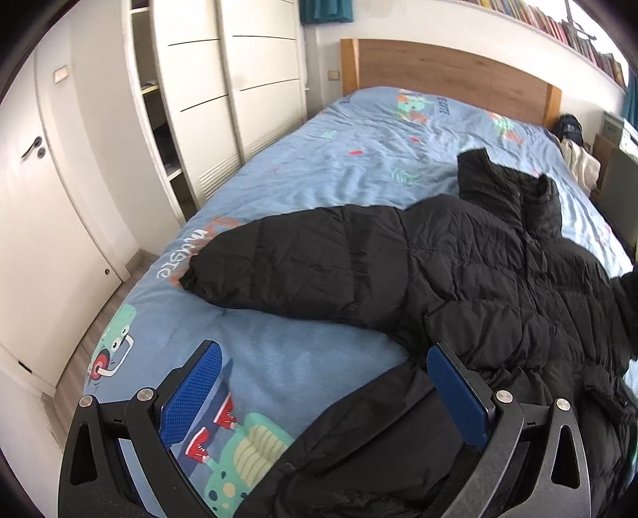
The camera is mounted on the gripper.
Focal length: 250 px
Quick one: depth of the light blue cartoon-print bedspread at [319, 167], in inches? 24.3
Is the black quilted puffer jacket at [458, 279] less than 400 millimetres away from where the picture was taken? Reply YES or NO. YES
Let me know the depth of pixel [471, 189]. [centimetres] 42.9
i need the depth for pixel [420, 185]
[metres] 0.523
